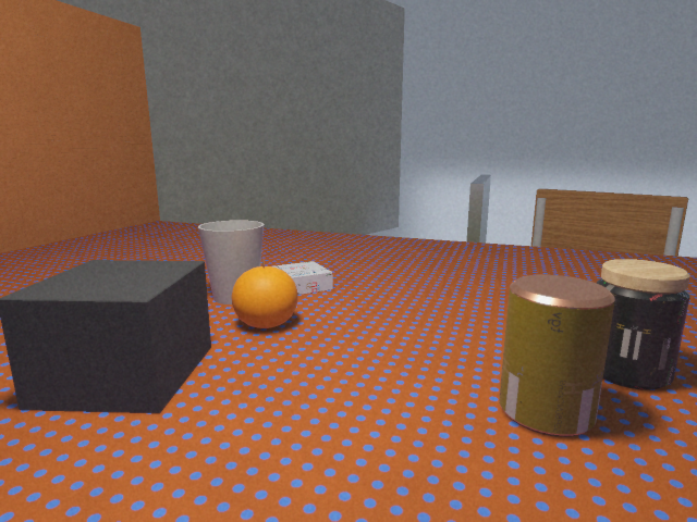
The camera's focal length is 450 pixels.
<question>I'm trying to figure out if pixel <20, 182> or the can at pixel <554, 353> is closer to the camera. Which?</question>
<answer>The can at pixel <554, 353></answer>
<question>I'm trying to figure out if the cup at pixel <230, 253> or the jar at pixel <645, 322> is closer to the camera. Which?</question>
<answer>The jar</answer>
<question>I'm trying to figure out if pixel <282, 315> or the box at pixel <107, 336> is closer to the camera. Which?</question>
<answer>The box at pixel <107, 336></answer>
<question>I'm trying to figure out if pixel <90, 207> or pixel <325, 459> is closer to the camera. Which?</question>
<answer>Pixel <325, 459></answer>
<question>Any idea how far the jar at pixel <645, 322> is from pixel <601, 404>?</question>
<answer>Approximately 0.080 metres</answer>
